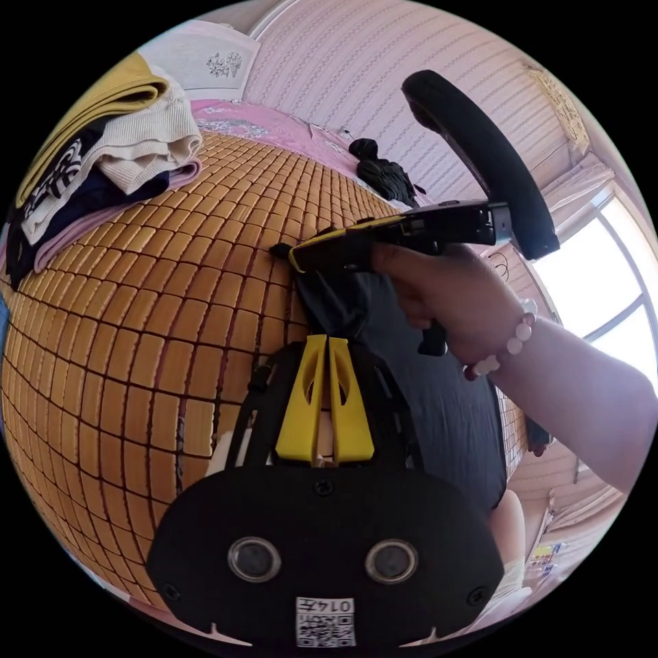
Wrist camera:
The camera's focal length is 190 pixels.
Depth estimate for the surface at (203, 292), please. Report lengths in cm. Digits only.
Answer: 14.1
If you measured from the camera, how much farther would the surface at (316, 301) be than the surface at (223, 278)? Report lengths in cm. Digits only.
Answer: 4.0
how far apart the surface at (431, 183) and the surface at (223, 278)
Report lengths in cm. Digits only.
Answer: 187.1
